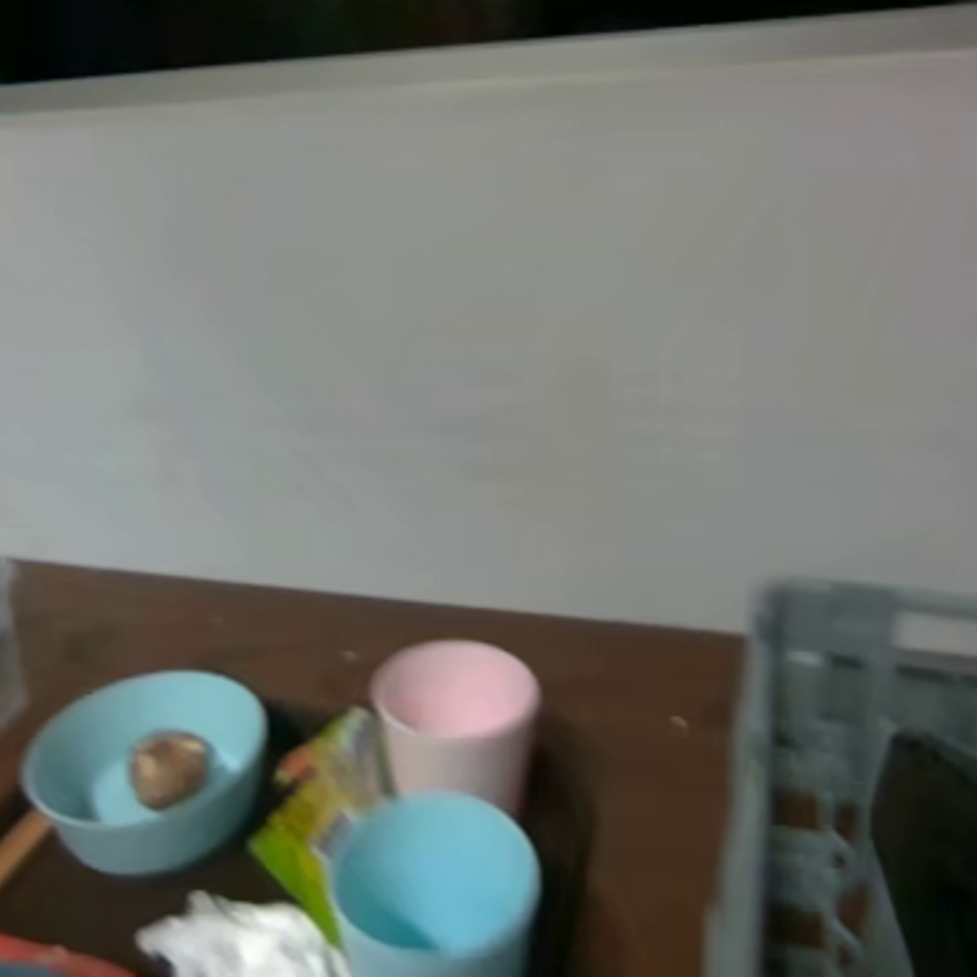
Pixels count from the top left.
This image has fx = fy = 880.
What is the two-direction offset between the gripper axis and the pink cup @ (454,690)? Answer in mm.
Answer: 10 mm to the right / 210 mm down
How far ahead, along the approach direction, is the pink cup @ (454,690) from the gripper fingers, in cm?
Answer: 29.2 cm
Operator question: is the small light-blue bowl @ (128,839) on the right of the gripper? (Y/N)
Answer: N
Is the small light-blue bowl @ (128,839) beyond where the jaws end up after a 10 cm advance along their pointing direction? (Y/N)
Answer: Y
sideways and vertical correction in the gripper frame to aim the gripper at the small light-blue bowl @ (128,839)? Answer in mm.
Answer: 140 mm to the left / 244 mm down
